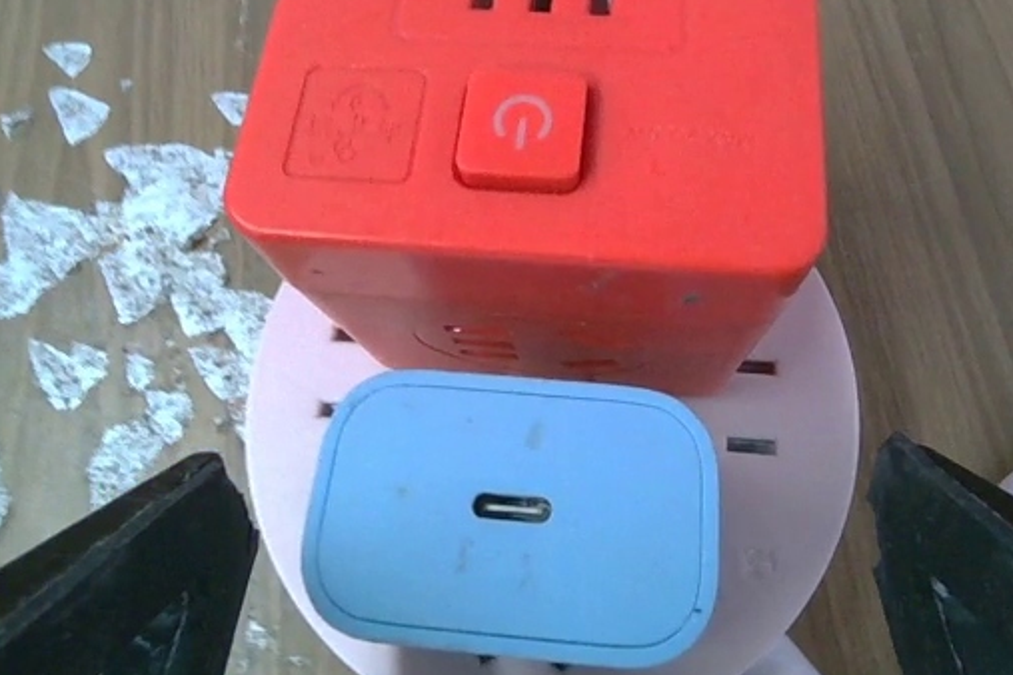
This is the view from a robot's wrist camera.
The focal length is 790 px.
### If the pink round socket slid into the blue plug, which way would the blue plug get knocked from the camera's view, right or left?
Left.

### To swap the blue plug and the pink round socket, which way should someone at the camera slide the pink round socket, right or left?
Left.

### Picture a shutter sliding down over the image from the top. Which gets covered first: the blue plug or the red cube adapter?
The red cube adapter.

